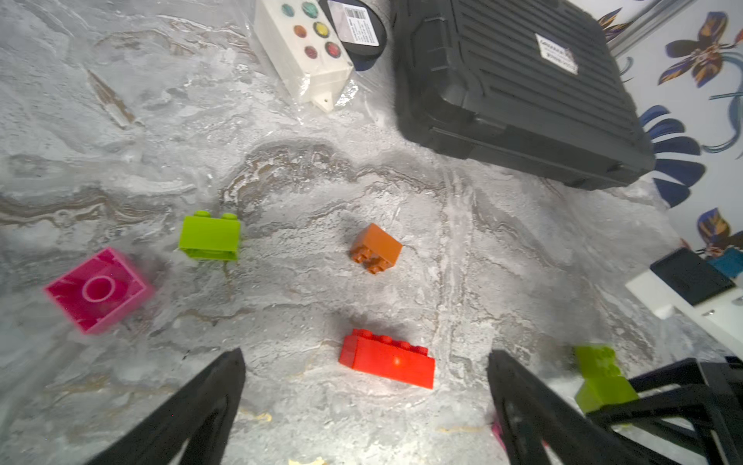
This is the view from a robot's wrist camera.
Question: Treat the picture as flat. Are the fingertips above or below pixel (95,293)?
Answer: The fingertips appear below pixel (95,293) in the picture.

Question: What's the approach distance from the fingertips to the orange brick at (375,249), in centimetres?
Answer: Around 10.8 cm forward.

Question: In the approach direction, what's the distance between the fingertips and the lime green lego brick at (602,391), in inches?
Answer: Approx. 3.1 in.

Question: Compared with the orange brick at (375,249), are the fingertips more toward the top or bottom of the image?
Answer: The fingertips are nearer the bottom of the image than the orange brick at (375,249).

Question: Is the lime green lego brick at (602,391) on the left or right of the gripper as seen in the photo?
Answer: Right, no doubt.

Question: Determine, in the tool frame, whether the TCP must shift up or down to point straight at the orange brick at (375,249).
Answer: It's down in the gripper's frame.

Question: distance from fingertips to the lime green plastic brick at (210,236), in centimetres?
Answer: About 12.5 cm straight-line.

